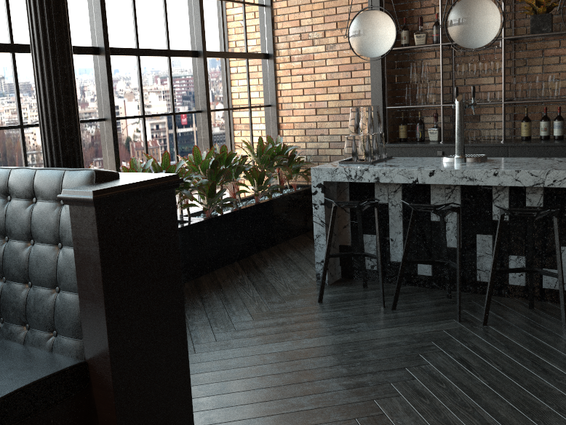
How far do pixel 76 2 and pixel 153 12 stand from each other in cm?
86

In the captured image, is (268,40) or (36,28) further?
(268,40)

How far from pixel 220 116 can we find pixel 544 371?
4.04 metres

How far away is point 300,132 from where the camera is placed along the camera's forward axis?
7.03m

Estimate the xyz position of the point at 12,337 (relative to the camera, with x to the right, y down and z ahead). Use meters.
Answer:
(-1.13, 0.52, 2.66)

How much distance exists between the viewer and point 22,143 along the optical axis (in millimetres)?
4459

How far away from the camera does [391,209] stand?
4.75 m

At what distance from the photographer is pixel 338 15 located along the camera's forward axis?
655 centimetres

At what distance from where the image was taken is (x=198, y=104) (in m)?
6.08

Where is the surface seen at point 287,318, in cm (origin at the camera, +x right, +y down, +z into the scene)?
(3, 69, 424)

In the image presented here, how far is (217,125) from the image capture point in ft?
20.8

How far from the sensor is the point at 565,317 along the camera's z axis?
3763 mm

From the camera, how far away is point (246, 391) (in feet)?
10.6

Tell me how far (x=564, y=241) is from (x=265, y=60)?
3.92m

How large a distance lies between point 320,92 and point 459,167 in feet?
9.05

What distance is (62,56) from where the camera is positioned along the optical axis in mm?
3130

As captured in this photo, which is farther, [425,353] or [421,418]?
[425,353]

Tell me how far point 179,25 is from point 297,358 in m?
3.49

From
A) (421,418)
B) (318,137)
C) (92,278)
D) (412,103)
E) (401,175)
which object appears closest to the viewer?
(92,278)

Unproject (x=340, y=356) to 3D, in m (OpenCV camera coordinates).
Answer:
(0.31, 0.79, 3.60)

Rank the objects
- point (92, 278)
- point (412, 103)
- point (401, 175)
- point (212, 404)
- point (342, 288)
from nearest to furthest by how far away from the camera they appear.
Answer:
point (92, 278)
point (212, 404)
point (401, 175)
point (342, 288)
point (412, 103)

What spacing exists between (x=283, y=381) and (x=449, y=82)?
13.4ft

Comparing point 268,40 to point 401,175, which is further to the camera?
point 268,40
